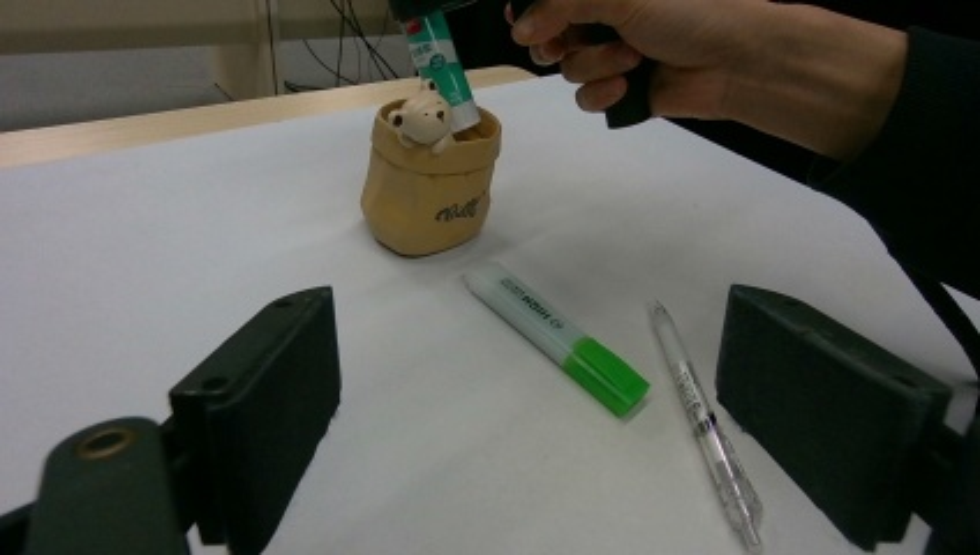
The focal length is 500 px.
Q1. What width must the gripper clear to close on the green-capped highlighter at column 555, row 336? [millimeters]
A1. 21 millimeters

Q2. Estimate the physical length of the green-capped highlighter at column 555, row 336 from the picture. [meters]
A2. 0.121 meters

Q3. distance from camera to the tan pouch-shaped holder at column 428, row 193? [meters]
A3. 0.291 meters

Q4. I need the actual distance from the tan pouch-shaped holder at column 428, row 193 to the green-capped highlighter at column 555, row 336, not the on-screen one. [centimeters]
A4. 10.9 centimeters

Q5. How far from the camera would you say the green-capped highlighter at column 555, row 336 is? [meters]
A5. 0.270 meters

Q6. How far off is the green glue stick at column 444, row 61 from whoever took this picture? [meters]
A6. 0.276 meters

